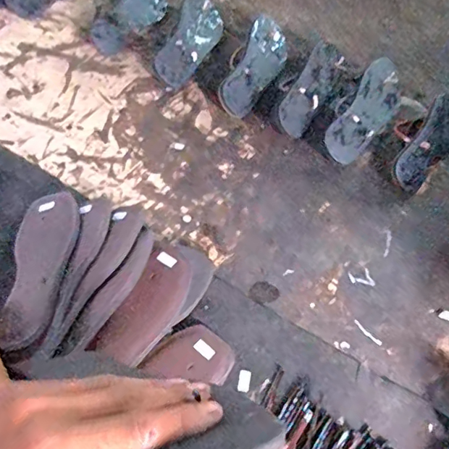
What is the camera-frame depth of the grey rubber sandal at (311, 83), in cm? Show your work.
Edge pixels: (336, 47), (284, 132)
Physical size parallel to the image plane ~ 18.3 cm
Size in the image = sqrt((336 - 284)**2 + (132 - 47)**2) = 100 px
Focal length ~ 480 px
Distance = focal length * physical size / size in the image = 480 * 18.3 / 100 = 87.8 cm
